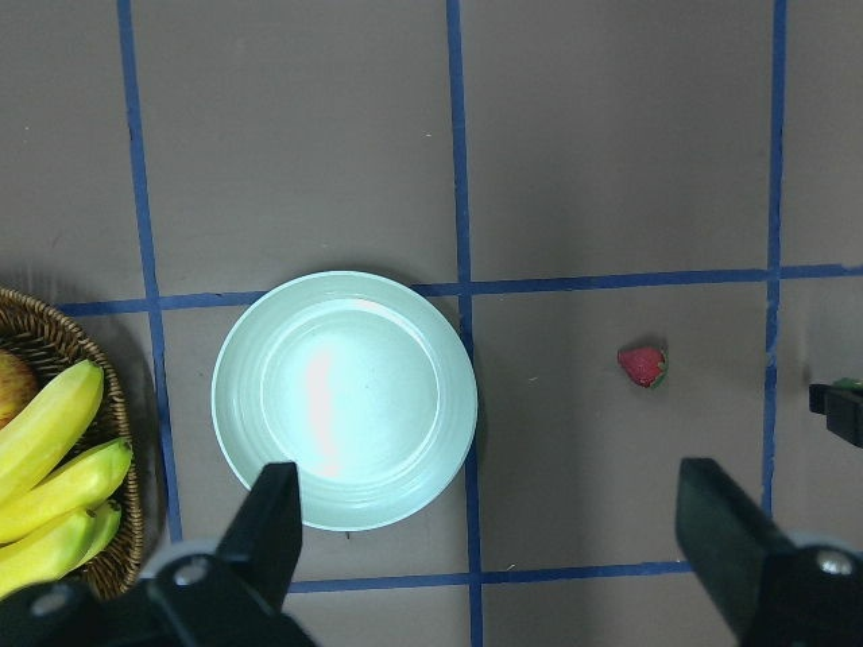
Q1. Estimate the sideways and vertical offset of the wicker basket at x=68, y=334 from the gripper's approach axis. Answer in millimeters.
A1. left 289 mm and down 32 mm

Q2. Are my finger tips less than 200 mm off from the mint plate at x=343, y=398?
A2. no

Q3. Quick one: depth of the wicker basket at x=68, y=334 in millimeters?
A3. 455 mm

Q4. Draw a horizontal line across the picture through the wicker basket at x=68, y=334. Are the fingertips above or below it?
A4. below

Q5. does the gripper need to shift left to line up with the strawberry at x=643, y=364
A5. no

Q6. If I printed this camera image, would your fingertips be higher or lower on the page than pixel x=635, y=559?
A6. higher

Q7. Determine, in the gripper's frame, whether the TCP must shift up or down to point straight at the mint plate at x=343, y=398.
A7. down

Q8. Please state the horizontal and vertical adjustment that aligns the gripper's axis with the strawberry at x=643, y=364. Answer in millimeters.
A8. right 131 mm and down 57 mm

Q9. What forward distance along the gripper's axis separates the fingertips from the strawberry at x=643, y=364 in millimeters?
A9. 308 mm

